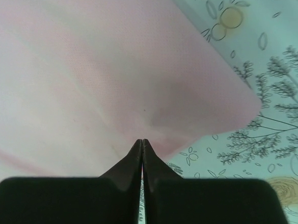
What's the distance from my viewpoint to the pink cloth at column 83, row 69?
0.157 metres.

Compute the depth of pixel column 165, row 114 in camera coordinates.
0.163 metres.

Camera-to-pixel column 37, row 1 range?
0.138 metres.

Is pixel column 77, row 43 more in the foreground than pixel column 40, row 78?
Yes.

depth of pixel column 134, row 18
0.131 metres.

